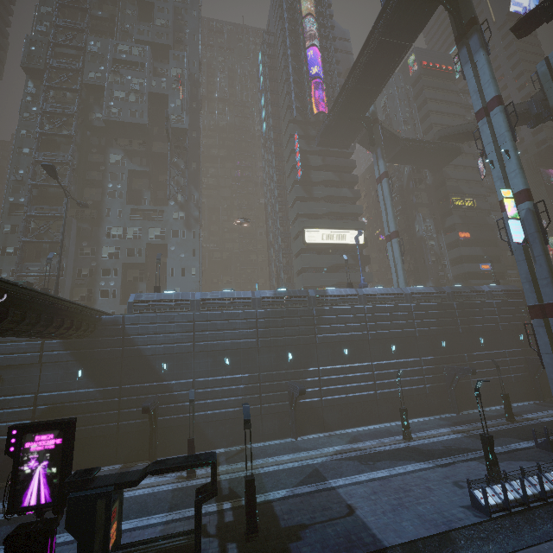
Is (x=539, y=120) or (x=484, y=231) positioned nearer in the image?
(x=539, y=120)

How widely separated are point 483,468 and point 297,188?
131ft

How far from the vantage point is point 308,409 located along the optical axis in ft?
87.5

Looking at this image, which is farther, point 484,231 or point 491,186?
point 491,186

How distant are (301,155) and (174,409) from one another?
42.1m

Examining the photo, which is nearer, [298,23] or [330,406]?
[330,406]

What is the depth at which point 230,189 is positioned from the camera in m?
73.2

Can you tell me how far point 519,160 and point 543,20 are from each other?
598 inches

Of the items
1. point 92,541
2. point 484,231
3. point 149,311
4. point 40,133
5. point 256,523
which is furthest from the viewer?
point 484,231

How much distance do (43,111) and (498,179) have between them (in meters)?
56.4

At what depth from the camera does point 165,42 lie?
47.9m

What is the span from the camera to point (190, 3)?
53.2 metres

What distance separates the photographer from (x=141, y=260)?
39.9 meters

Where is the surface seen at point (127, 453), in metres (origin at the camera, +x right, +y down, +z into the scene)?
(-12.17, 14.43, 22.58)

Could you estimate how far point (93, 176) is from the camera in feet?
136

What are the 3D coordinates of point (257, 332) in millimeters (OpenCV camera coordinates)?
(-1836, 5508, 27328)

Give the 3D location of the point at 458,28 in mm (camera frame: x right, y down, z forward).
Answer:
(17545, -23963, 26672)

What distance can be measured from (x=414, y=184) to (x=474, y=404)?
36958 millimetres

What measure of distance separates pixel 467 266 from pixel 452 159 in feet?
61.9

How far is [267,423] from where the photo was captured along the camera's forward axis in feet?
83.7

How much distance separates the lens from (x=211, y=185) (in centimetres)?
7219

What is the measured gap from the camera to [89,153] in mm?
41938

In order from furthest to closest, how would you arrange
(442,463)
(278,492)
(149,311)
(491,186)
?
(491,186), (149,311), (442,463), (278,492)
